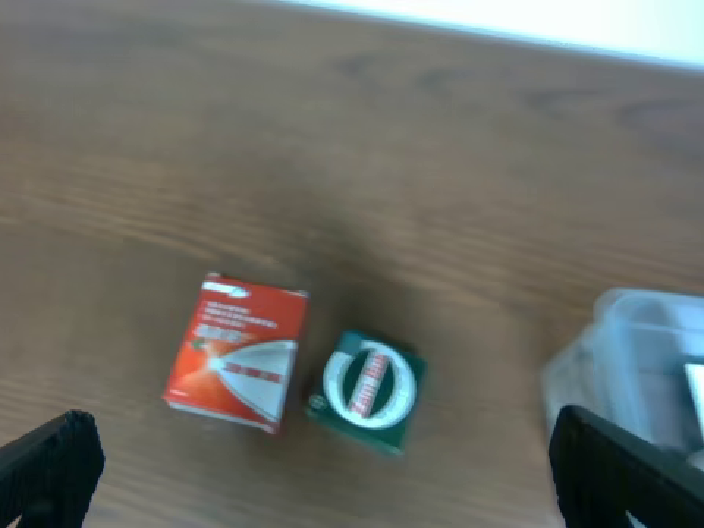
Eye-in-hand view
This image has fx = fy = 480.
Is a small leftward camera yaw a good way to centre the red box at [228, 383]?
Yes

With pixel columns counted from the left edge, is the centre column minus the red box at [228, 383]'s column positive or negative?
Positive

